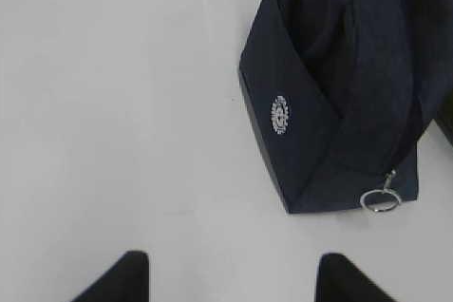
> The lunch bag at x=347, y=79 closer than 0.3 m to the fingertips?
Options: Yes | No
Yes
